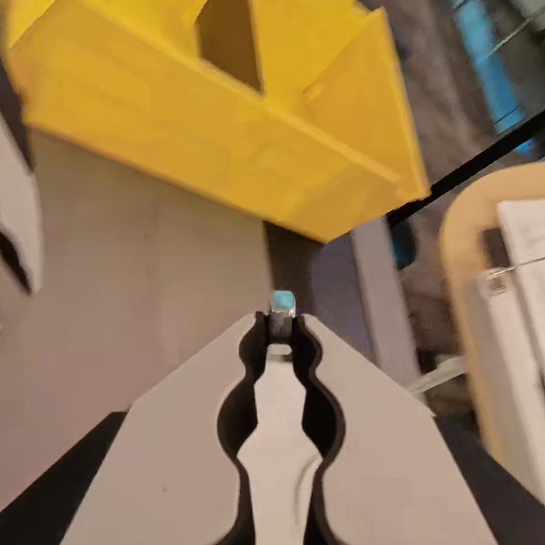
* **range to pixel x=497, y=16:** 468.8 centimeters
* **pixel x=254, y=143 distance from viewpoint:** 34.8 centimeters
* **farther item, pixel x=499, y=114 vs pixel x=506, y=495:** Pixel x=499, y=114
